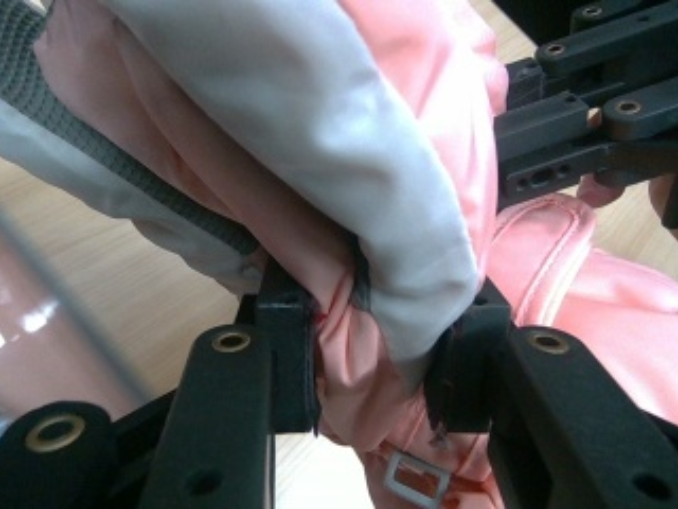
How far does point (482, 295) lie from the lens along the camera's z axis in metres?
0.081

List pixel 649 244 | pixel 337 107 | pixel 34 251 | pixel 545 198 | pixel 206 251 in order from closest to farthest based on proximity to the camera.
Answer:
pixel 337 107
pixel 206 251
pixel 545 198
pixel 34 251
pixel 649 244

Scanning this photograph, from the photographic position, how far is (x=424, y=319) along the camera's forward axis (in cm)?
7.8

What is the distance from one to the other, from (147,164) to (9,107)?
2.4 centimetres

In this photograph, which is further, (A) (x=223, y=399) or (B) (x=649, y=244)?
(B) (x=649, y=244)

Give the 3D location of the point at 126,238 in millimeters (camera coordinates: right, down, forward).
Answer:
(-127, -9, 268)

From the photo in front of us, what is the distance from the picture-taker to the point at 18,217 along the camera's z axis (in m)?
0.251

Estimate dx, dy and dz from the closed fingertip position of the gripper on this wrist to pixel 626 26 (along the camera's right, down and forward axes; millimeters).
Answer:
(74, -70, 15)

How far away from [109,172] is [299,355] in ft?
0.159

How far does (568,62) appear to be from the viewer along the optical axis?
128mm

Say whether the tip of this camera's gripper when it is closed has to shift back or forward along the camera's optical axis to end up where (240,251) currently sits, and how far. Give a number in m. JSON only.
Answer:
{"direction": "back", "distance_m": 0.021}

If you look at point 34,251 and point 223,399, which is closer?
point 223,399

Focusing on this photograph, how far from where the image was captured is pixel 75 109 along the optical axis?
7.7 centimetres

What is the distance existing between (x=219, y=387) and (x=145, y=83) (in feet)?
0.156

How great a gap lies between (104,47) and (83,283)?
21.2cm

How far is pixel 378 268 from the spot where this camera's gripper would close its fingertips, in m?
0.040

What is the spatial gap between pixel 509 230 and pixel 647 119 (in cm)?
3.7

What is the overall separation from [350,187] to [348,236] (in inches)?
0.66

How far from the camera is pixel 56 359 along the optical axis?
0.749 feet

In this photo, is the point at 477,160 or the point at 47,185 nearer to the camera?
the point at 477,160

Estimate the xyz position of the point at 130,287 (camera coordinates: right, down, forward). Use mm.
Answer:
(-119, 19, 258)

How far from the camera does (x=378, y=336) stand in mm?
85

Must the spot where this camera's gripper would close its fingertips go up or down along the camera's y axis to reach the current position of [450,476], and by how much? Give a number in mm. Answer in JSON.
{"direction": "down", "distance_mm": 38}

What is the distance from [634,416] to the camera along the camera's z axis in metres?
0.059

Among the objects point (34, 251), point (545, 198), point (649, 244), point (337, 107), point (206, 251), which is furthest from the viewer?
point (649, 244)

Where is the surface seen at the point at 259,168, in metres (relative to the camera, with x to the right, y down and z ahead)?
(-0.013, -0.014, 0.075)

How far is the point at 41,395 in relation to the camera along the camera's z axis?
8.65 inches
